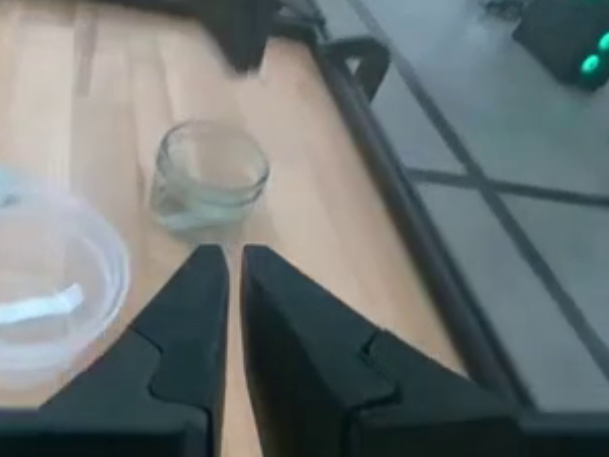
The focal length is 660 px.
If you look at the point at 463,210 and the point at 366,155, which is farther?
the point at 463,210

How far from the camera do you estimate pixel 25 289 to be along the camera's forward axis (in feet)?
1.105

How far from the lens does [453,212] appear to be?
2210 mm

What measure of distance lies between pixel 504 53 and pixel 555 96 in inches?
13.75

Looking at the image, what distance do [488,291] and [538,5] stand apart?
6.814 feet

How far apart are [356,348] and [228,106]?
0.494 metres

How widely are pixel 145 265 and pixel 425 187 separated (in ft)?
6.363

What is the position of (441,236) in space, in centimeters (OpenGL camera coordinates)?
(9.2, -0.5, -49.2)

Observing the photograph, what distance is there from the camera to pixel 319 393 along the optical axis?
7.4 centimetres

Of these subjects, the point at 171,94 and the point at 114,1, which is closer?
the point at 171,94

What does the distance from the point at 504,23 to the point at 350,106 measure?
11.214 feet

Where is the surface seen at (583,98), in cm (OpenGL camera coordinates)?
(124.1, 60.0, -328.3)

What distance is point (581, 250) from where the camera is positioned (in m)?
2.314

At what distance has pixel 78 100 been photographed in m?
0.480

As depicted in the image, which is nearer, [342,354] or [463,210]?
[342,354]

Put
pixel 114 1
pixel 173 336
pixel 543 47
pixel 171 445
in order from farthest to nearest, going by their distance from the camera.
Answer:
pixel 543 47 > pixel 114 1 > pixel 173 336 > pixel 171 445

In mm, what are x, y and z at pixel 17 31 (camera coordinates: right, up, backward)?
(-242, 167, -517)

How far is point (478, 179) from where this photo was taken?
242.0 centimetres

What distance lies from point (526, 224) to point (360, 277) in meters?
1.973

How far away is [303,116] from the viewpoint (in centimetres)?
58.1

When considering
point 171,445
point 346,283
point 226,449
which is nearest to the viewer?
point 171,445

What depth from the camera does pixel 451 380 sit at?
0.229 feet

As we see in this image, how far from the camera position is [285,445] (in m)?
0.086
